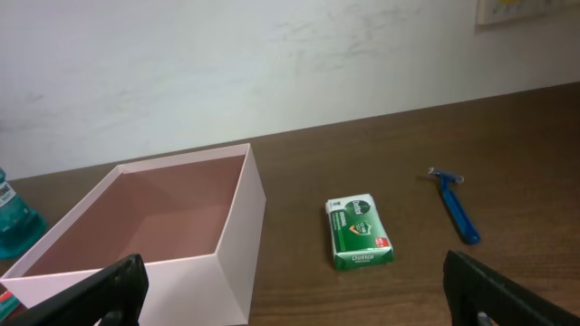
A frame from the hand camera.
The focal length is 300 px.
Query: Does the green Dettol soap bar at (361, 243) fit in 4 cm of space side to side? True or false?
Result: False
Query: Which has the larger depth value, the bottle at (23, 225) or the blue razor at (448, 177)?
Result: The bottle
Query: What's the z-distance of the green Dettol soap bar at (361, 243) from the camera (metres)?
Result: About 0.289 m
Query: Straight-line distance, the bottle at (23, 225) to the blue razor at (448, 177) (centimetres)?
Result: About 61.8 cm
